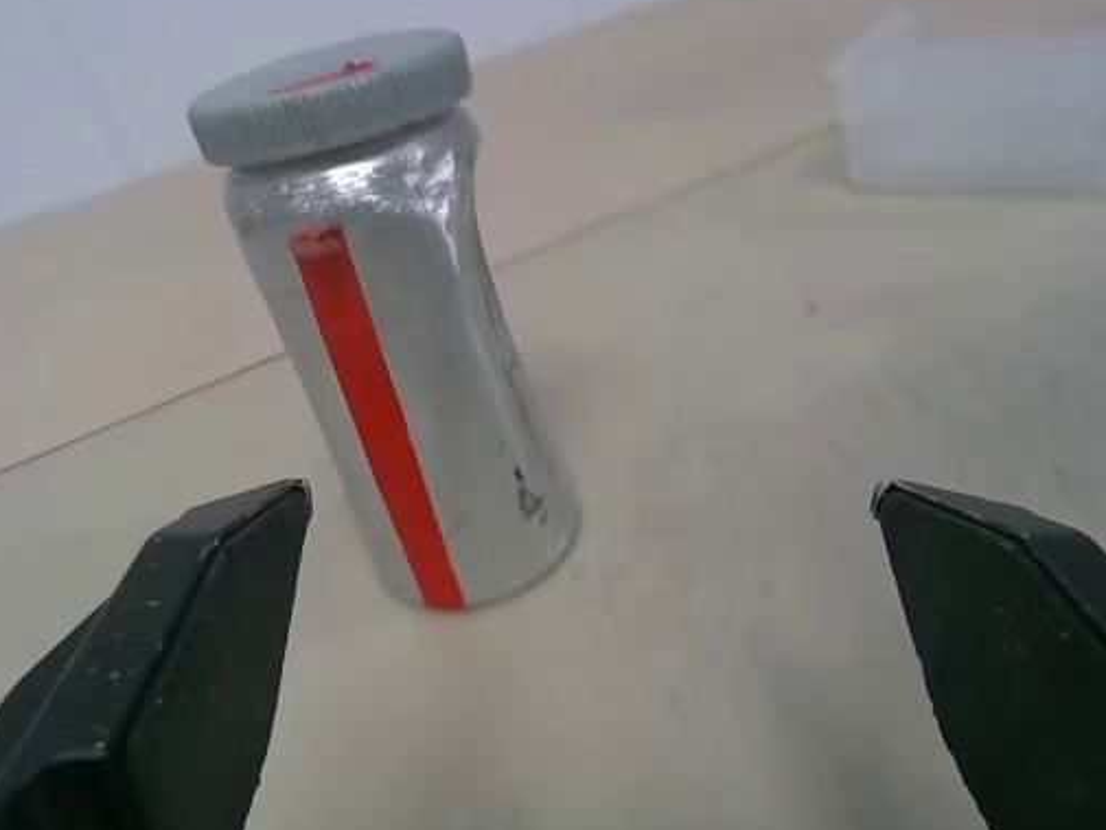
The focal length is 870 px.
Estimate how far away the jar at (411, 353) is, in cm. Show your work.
True span ≈ 12.3 cm
Edges: (315, 48), (491, 604)
Span in the image = √((491 − 315)² + (604 − 48)²) = 583 px
Depth = focal length × true span ÷ span in the image = 870 × 12.3 ÷ 583 = 18.4 cm
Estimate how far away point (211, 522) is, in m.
0.08
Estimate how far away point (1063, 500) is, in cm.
18.4
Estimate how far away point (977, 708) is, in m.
0.08
